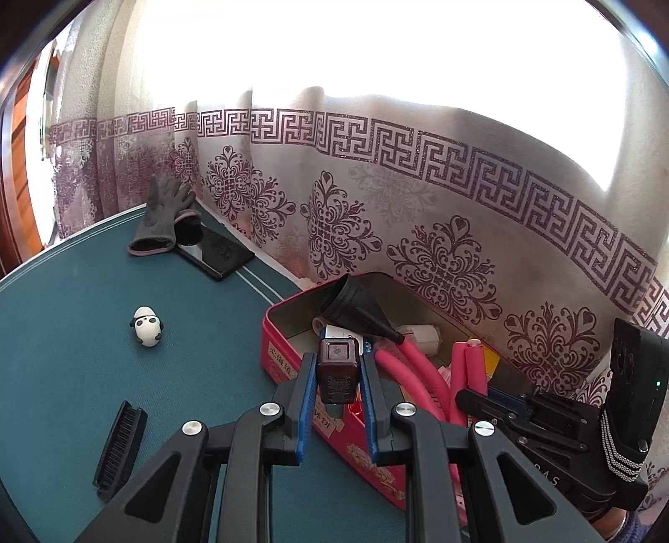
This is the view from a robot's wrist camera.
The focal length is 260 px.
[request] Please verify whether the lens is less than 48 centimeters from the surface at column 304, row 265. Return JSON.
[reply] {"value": true}
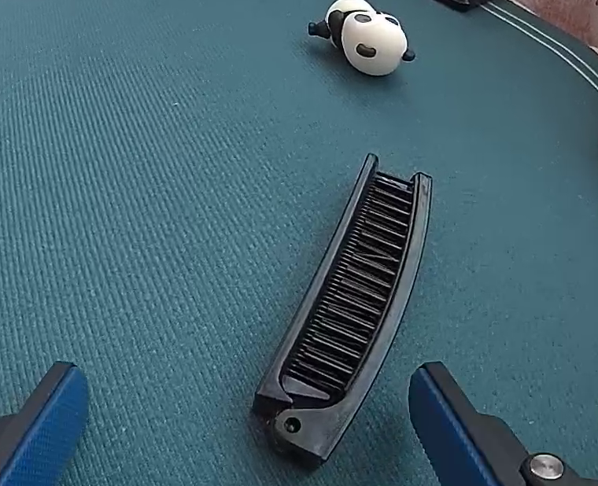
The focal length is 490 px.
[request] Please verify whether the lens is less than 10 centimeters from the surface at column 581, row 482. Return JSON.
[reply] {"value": true}
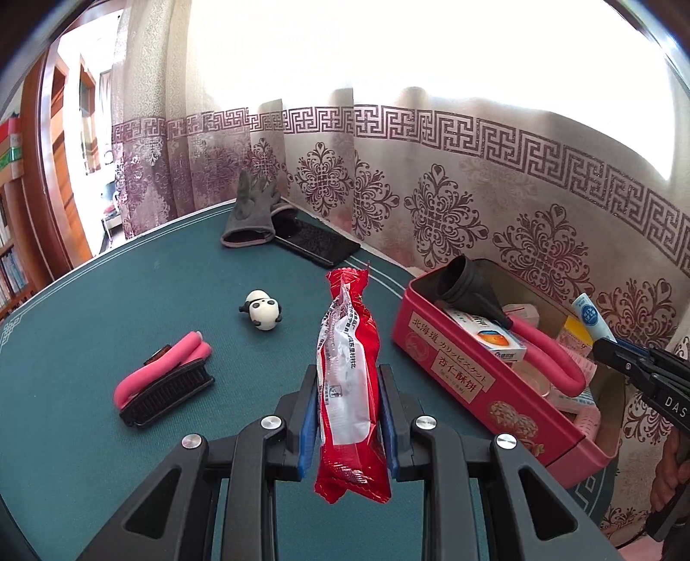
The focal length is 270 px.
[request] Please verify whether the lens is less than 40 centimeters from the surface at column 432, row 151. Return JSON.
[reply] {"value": true}
